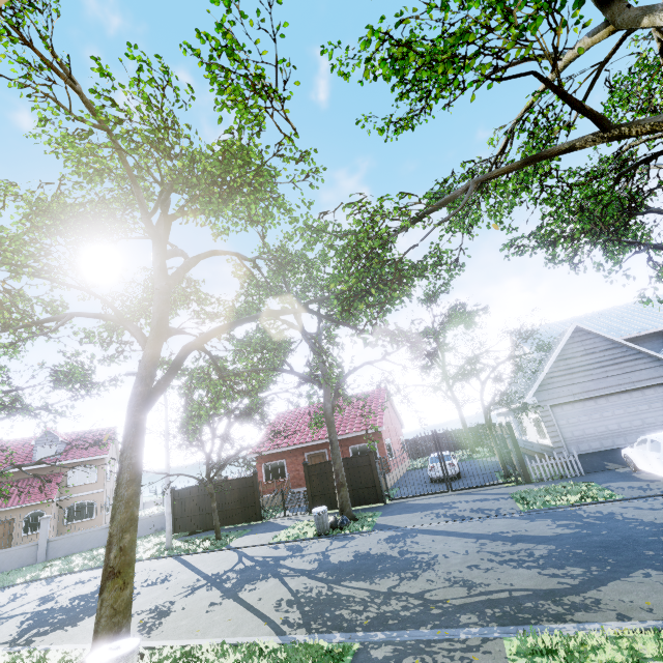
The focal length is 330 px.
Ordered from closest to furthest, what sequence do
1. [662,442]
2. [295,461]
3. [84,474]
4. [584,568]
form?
[584,568]
[662,442]
[295,461]
[84,474]

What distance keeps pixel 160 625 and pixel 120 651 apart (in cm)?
431

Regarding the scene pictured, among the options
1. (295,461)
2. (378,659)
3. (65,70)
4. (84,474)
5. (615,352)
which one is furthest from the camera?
(84,474)

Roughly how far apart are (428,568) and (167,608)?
7.03m

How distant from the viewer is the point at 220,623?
7.46m

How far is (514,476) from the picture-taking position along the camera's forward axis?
49.2 feet

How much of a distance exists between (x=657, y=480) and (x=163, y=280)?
56.9ft

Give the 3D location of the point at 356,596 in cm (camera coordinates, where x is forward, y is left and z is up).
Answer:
(743, -57, -593)

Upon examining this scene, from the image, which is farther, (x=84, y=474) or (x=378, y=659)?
(x=84, y=474)

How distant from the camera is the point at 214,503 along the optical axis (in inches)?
645

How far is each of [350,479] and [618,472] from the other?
11479mm

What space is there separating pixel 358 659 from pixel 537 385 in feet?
51.2

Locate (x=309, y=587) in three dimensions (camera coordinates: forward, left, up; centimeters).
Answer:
(841, 56, -650)

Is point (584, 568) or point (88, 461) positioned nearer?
point (584, 568)

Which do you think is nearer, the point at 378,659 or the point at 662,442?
the point at 378,659

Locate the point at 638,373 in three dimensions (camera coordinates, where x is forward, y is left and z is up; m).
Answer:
(15.89, -14.72, -2.01)

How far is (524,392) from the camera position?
18656mm

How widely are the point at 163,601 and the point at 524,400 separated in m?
17.3

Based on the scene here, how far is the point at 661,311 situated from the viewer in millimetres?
24078

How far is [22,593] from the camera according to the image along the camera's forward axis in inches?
541

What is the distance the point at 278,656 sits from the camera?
17.9ft

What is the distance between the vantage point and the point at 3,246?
6.68 meters

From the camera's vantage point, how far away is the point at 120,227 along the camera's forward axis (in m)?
12.0
